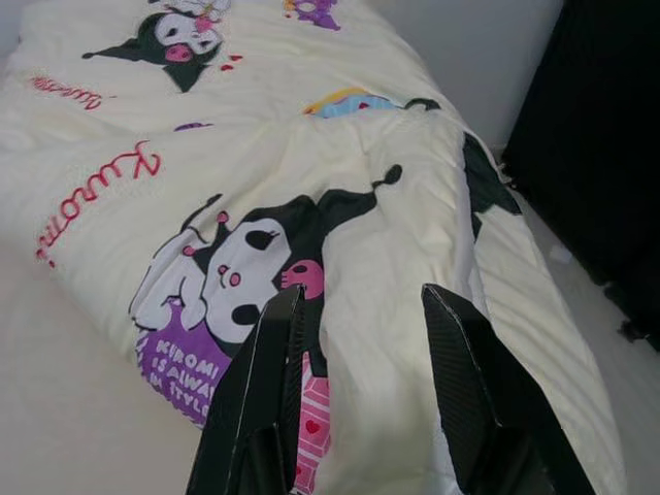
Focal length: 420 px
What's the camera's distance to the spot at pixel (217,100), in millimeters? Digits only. 594
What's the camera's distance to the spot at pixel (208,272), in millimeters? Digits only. 337
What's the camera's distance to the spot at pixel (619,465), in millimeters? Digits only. 322
